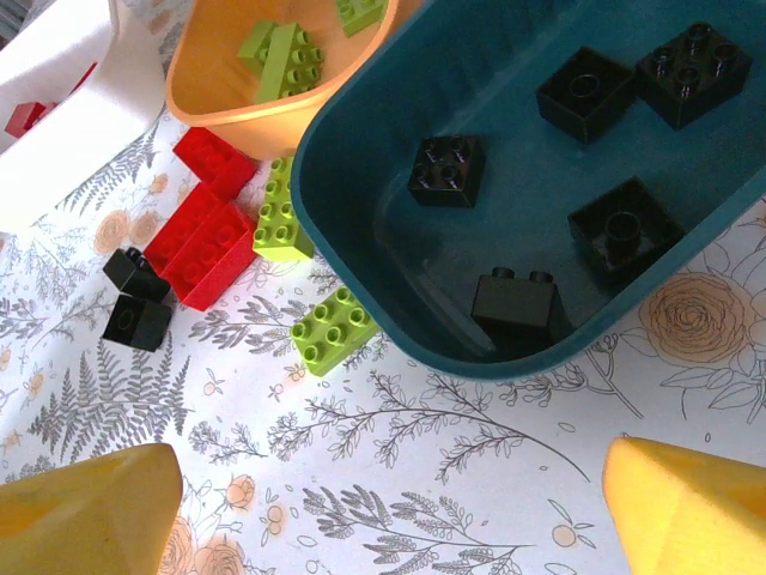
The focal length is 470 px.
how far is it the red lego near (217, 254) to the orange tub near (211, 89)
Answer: 12.0 centimetres
